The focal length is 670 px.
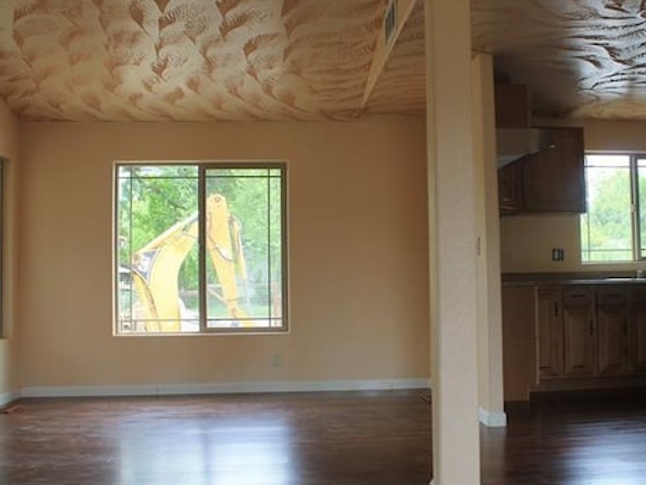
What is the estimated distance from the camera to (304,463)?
12.0 feet

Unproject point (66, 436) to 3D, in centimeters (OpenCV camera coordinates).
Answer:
(-164, 124, 443)

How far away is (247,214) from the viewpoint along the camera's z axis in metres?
6.01

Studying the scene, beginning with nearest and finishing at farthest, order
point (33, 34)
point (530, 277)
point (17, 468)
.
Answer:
point (17, 468) → point (33, 34) → point (530, 277)

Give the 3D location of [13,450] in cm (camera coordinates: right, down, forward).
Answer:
(-183, 123, 412)

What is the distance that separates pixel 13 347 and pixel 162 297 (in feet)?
4.07

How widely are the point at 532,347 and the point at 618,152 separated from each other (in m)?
2.38

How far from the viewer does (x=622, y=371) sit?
5248 mm

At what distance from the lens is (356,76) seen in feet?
16.4

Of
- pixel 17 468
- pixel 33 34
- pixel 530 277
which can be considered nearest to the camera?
pixel 17 468

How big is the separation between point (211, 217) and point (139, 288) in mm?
879

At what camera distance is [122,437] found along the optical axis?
4.36 m

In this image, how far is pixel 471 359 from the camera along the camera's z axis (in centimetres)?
290

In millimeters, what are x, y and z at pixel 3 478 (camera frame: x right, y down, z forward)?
(-1634, 1211, 3563)

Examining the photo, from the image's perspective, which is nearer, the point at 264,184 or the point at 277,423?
the point at 277,423

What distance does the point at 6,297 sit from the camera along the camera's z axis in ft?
18.8

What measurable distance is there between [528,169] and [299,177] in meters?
1.96

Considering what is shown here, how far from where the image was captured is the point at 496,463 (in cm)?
352

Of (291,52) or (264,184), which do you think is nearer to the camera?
(291,52)

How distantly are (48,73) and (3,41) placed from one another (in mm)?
435

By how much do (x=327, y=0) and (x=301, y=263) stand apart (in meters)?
2.50

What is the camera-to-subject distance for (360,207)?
591 centimetres

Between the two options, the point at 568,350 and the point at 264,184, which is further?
the point at 264,184
